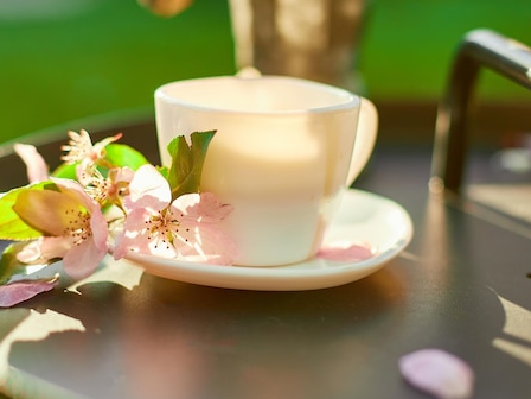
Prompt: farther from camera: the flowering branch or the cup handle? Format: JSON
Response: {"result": "cup handle"}

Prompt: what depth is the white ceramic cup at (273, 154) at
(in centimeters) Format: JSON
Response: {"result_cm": 43.5}

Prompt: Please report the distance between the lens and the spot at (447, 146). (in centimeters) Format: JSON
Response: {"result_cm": 57.3}

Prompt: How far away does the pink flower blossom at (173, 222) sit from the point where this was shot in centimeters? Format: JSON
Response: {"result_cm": 43.6}

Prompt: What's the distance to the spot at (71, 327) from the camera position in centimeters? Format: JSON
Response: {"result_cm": 41.1}

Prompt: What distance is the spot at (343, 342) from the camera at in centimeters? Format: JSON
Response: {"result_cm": 40.6}

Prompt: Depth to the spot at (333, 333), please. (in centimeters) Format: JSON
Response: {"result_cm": 41.0}

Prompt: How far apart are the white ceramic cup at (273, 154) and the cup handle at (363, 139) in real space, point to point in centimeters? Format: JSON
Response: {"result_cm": 7.6}

